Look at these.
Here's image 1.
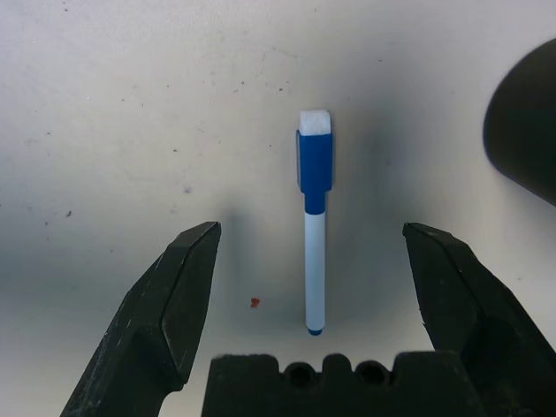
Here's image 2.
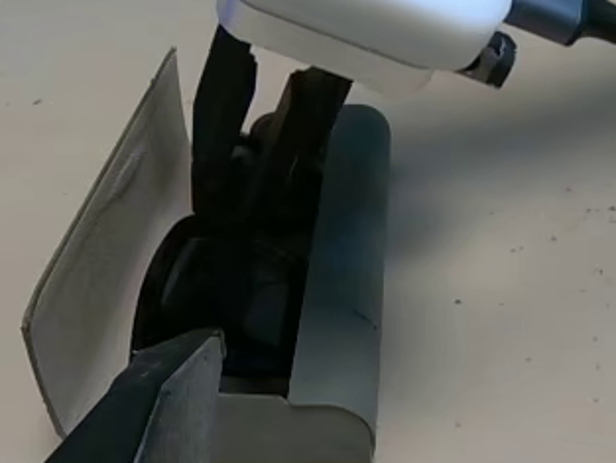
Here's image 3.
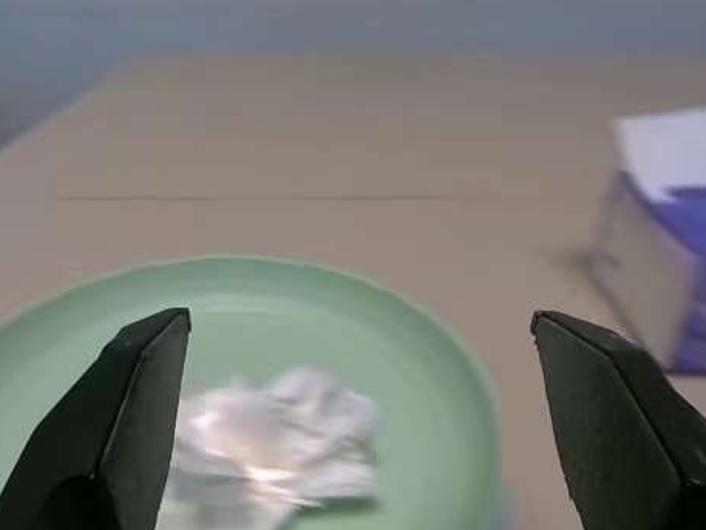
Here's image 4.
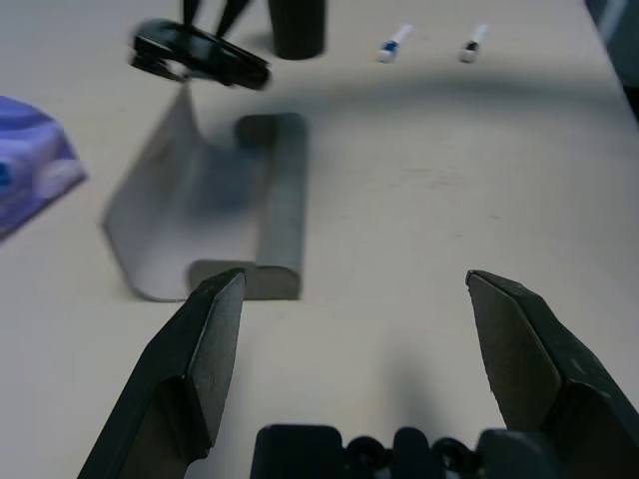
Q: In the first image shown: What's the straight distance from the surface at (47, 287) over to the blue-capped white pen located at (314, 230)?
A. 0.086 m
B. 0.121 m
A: B
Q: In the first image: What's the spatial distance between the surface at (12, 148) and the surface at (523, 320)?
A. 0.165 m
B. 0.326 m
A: A
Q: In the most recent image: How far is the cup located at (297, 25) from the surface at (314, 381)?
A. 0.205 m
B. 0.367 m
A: B
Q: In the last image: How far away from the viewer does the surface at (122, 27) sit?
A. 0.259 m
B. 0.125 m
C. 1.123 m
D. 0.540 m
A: D
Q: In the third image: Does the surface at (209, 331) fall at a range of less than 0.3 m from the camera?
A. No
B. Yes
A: B
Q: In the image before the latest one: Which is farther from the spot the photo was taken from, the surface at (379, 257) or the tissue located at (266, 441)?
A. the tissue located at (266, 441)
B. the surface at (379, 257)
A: B
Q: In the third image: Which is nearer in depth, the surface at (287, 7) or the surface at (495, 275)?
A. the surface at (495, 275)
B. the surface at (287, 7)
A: A
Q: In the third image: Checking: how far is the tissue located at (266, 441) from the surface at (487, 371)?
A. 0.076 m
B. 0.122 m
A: B
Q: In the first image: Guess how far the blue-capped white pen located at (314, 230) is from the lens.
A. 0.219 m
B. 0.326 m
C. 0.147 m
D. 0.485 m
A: C
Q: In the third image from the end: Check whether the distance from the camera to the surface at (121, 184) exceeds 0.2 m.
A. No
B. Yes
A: B
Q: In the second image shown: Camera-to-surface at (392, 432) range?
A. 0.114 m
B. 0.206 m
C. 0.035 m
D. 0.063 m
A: B
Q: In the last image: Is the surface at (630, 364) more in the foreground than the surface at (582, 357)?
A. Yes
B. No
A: B
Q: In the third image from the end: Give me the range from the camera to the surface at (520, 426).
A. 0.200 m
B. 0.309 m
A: A
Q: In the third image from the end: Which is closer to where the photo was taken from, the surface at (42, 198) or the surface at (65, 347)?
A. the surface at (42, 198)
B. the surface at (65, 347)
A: B
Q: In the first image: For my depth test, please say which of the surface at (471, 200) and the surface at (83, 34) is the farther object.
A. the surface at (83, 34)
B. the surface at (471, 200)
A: B
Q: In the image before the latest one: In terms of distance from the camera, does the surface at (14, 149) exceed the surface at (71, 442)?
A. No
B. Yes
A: B
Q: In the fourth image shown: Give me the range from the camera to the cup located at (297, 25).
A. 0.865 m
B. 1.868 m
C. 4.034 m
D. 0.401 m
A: D
